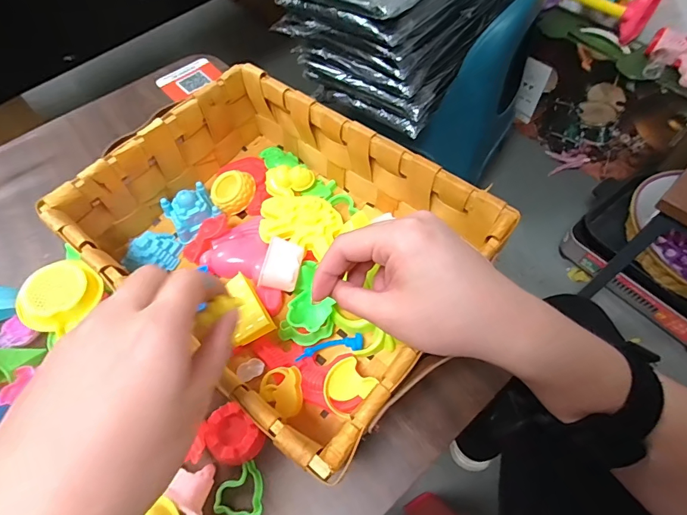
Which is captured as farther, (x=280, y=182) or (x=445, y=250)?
(x=280, y=182)

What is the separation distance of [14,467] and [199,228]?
0.29 meters

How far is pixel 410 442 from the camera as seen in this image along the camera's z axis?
317 mm

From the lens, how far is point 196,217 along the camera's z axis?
1.349ft

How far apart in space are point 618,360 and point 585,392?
33mm

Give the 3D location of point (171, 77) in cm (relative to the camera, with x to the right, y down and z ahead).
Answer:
(-24.3, -25.6, 56.6)

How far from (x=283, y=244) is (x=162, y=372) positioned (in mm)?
203

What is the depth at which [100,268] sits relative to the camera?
0.977ft

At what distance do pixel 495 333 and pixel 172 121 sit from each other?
33.9 centimetres

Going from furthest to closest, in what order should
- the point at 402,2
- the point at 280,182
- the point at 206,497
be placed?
the point at 402,2, the point at 280,182, the point at 206,497

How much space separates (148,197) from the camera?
0.41 m

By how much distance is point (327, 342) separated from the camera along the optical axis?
13.74 inches

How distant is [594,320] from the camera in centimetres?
47.7

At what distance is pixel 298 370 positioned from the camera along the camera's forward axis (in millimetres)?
326

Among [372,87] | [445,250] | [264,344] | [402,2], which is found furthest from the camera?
[372,87]

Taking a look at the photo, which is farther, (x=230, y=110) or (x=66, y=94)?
(x=66, y=94)

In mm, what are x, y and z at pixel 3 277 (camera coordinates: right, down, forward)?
(-340, 20, 400)

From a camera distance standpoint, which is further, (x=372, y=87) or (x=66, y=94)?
(x=66, y=94)

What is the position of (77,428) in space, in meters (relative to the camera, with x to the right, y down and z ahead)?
(-0.102, 0.066, 0.154)

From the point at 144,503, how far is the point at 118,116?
506mm

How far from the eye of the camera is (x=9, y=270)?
1.325 ft

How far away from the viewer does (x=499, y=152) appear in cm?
136.7

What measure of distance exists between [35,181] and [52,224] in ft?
0.71
